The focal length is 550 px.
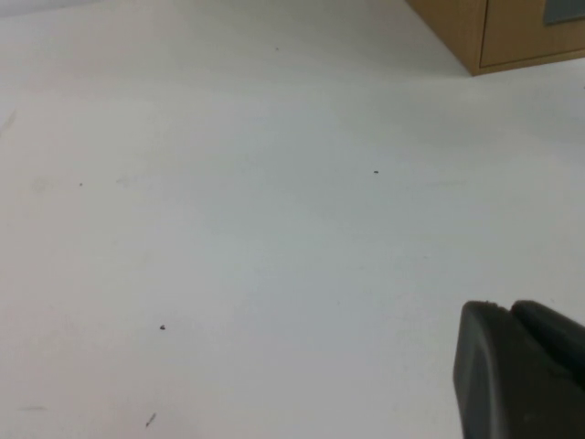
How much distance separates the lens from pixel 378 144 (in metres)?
0.33

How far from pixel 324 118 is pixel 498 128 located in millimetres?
105

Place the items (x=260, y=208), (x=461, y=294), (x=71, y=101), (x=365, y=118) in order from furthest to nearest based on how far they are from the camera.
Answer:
(x=71, y=101) → (x=365, y=118) → (x=260, y=208) → (x=461, y=294)

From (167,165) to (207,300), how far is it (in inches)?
4.68

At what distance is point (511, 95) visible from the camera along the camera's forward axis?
350mm

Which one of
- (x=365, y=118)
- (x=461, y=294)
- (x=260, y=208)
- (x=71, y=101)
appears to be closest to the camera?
(x=461, y=294)

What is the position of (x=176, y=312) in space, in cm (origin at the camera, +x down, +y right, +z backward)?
(3.8, -5.1, -24.0)

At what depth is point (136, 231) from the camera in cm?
28.7

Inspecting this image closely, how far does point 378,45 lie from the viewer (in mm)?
432

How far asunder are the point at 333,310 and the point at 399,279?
0.109 feet

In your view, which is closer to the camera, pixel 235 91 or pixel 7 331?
pixel 7 331

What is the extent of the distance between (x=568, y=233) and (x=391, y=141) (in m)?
0.11

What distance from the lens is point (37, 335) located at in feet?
0.79

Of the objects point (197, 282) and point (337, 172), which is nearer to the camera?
point (197, 282)

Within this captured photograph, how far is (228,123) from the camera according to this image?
36.4 cm

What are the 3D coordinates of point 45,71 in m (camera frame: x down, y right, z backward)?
(-0.128, -0.208, -0.467)

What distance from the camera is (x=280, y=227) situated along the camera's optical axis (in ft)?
0.91

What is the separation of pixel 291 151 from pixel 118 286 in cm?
12.9

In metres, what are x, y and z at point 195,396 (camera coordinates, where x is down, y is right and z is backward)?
(0.064, -0.037, -0.207)

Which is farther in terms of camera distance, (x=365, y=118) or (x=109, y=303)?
(x=365, y=118)

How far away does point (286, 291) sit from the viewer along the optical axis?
0.24 metres

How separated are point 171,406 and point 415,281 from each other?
0.11 metres

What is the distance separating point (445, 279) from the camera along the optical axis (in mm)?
238
